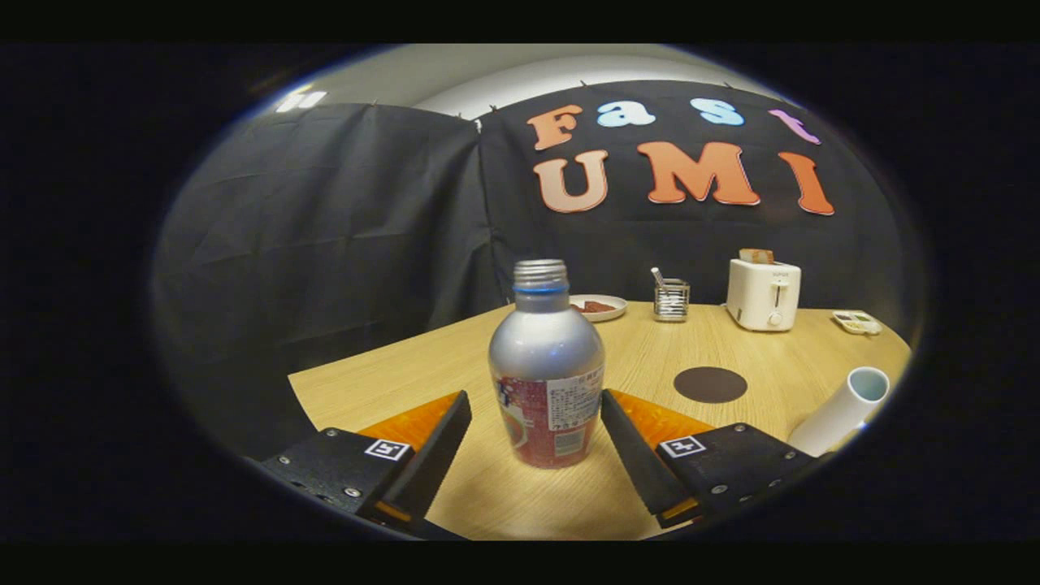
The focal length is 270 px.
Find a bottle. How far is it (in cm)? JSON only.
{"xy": [547, 344], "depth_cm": 14.1}
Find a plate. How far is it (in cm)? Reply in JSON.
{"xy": [579, 299], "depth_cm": 85.0}
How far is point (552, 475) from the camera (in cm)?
16.8
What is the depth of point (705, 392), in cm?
27.3
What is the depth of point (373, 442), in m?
0.075
